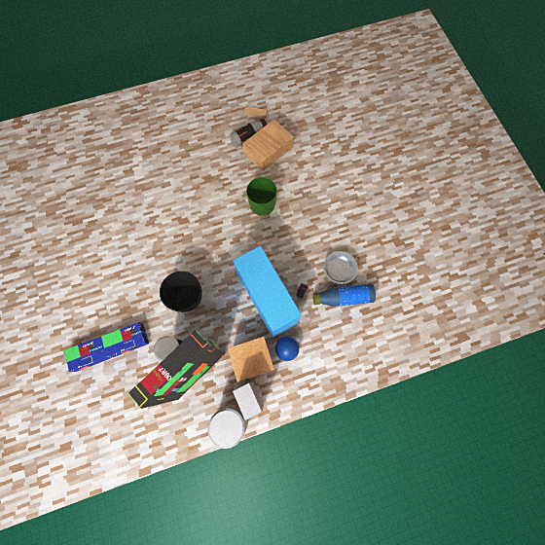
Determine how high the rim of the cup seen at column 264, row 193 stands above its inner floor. 7.0 centimetres
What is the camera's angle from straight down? 17 degrees
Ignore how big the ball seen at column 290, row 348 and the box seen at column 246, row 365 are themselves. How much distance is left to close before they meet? 1.5 centimetres
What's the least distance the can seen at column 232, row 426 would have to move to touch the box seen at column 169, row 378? 8.5 centimetres
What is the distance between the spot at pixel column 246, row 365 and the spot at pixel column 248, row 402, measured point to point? 10.2 centimetres
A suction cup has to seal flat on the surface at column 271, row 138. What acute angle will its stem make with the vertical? 0 degrees
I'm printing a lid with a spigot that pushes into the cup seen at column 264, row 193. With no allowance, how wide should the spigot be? 7.5 centimetres
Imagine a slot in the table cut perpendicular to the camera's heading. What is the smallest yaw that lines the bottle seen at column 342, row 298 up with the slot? 6 degrees
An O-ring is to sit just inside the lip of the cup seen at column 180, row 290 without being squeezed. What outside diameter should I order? 9.2 centimetres
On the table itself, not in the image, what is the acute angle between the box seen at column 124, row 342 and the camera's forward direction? 68 degrees
